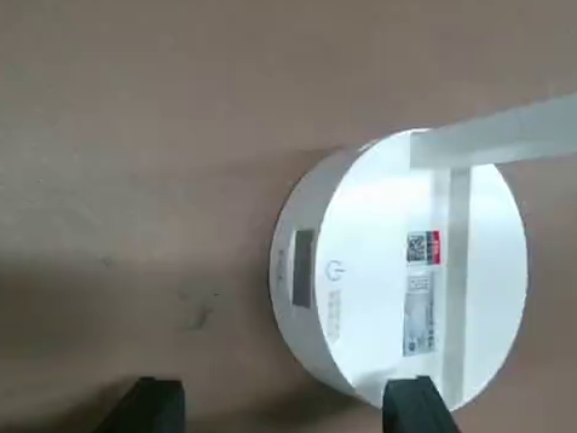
> Please report the distance between the lens and the lamp located at [404, 264]. Answer in cm.
18.0 cm
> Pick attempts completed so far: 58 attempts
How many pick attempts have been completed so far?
58 attempts
> Estimate how far from the lens point [443, 102] is. Answer in cm.
24.2 cm
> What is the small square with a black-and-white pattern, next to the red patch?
It is a QR code printed on a label.
> Point [28, 359] and point [489, 373]: which of them is farther from the lens?
point [489, 373]
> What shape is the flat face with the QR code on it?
Round, like a disc
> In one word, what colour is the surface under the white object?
Brown
> Find the distance between point [16, 138] and the camera. Answer in cm.
15.4 cm
